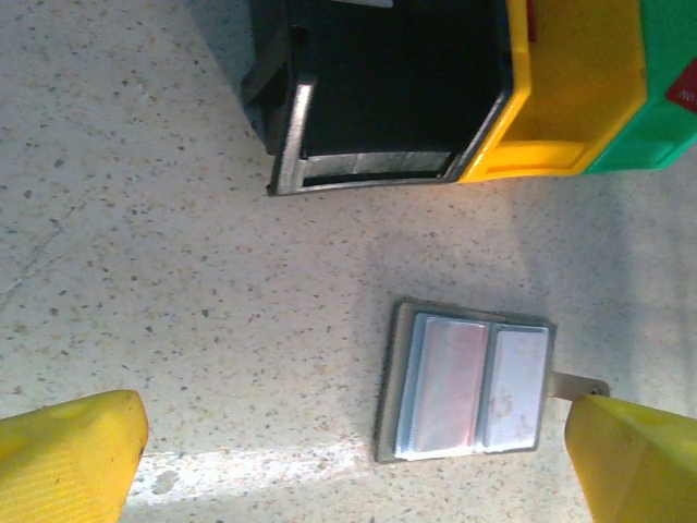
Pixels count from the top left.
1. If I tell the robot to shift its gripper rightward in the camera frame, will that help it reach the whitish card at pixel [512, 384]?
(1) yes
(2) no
(1)
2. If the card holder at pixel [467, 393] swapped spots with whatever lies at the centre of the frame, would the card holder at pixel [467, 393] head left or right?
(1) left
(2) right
(1)
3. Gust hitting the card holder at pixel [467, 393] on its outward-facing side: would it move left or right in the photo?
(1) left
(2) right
(1)
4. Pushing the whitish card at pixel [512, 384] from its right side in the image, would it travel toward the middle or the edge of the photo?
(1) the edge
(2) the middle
(2)
